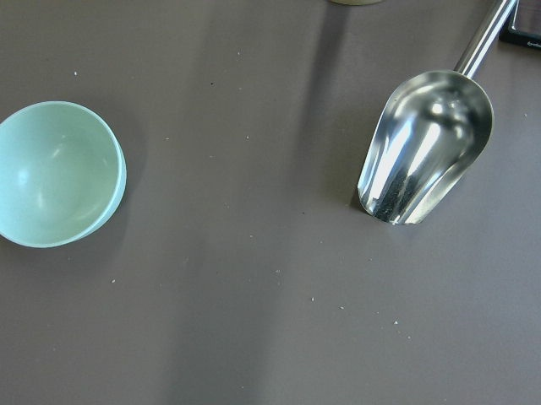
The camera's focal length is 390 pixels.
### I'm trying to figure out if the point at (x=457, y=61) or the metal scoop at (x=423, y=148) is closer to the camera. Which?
metal scoop at (x=423, y=148)

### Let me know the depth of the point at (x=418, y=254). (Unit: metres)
0.379

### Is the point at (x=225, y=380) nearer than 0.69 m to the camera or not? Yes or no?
yes

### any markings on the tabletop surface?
small pale specks

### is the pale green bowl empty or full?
The bowl is empty.

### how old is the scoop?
Can't tell the scoop's age from a photo.

